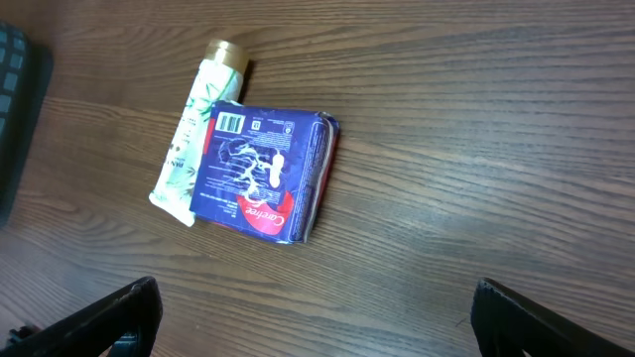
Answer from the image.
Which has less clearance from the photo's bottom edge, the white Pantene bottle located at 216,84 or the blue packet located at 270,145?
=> the blue packet
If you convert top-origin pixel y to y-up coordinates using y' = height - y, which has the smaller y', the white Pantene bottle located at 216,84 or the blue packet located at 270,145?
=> the blue packet
